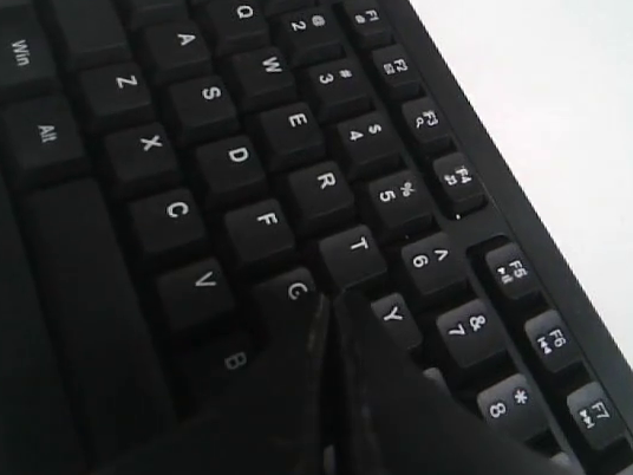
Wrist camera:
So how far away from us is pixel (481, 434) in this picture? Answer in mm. The depth of pixel (481, 434) is 68 mm.
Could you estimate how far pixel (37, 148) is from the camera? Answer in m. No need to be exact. From where the picture was taken, pixel (37, 148) is about 0.14 m away.
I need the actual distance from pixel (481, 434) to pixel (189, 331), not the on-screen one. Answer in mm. distance from pixel (481, 434) to pixel (189, 331) is roughly 77 mm
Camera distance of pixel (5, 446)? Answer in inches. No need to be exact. From where the picture was taken, pixel (5, 446) is about 5 in away.
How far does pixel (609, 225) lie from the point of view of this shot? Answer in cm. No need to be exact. Pixel (609, 225) has a depth from the camera of 20 cm.
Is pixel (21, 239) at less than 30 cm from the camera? Yep.
